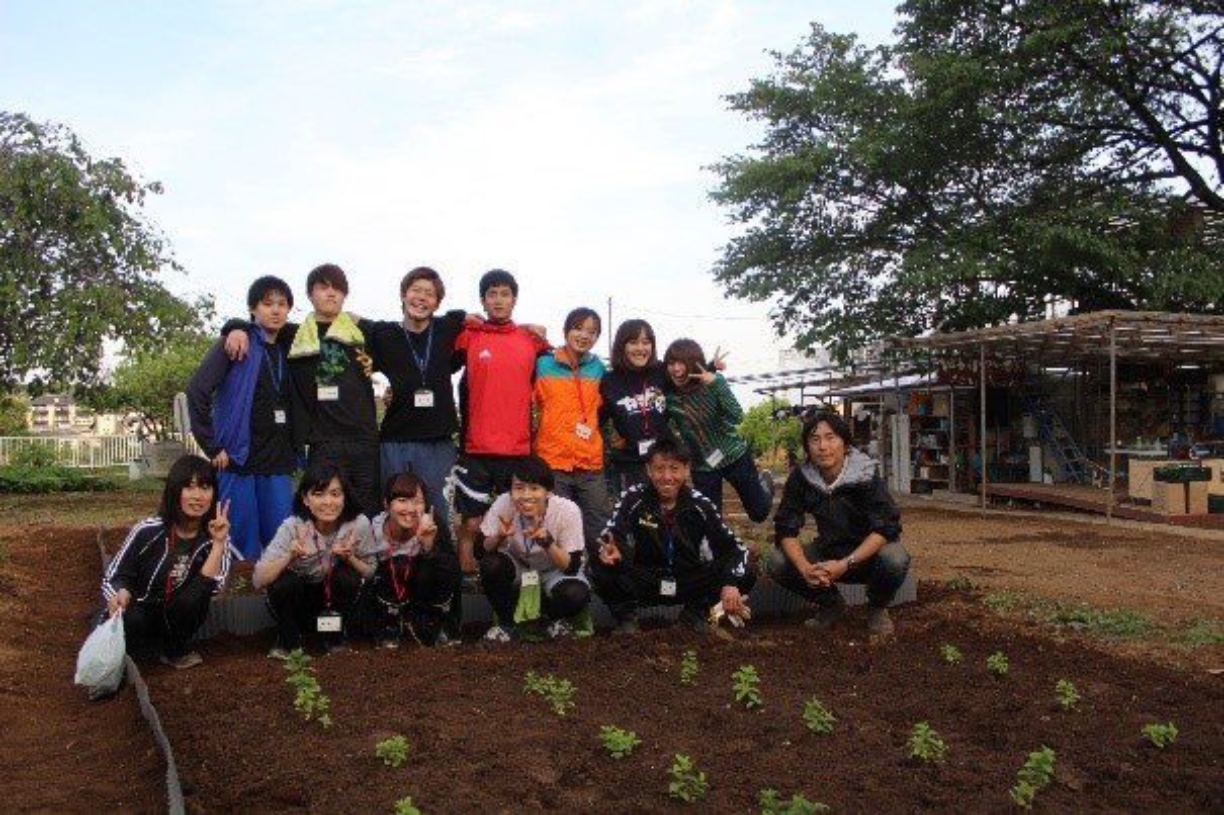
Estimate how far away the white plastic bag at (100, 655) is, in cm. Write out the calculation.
Opposite edges: (110, 616), (95, 697)
Actual span ≈ 32.4 cm
Span in the image = √((110 − 95)² + (697 − 616)²) = 82 px
Focal length ≈ 1110 px
Depth = focal length × actual span ÷ span in the image = 1110 × 32.4 ÷ 82 = 438.6 cm
